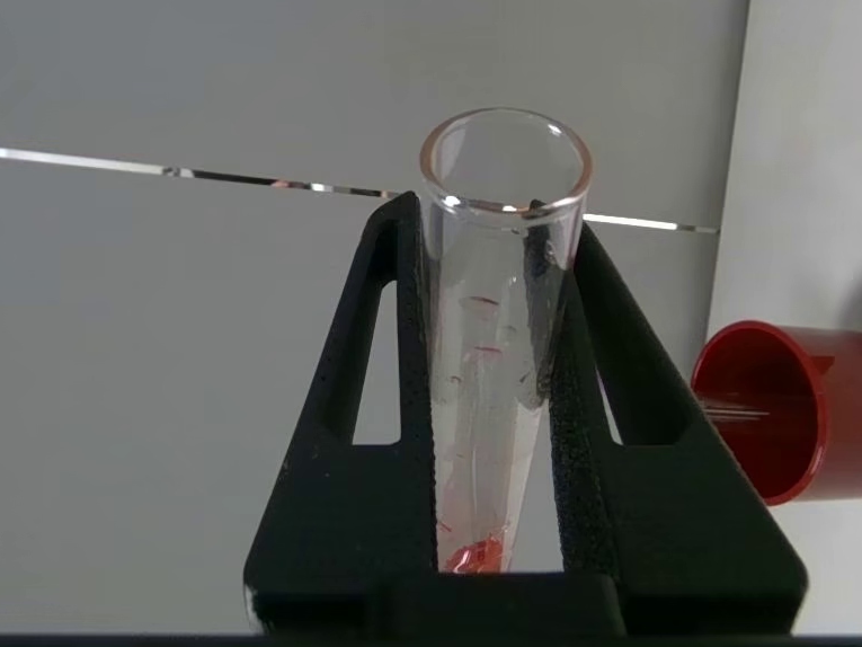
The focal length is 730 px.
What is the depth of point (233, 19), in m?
0.382
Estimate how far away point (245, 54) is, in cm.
38.6
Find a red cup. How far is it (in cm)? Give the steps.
Location: (828, 402)
Edge pixels: (820, 329), (834, 497)
Size in pixels = sqrt((834 - 820)**2 + (497 - 329)**2) = 169 px
Real size ~ 7.1 cm
Distance from the camera = focal length * real size / size in pixels = 730 * 7.1 / 169 = 30.7 cm
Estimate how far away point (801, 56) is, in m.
0.429
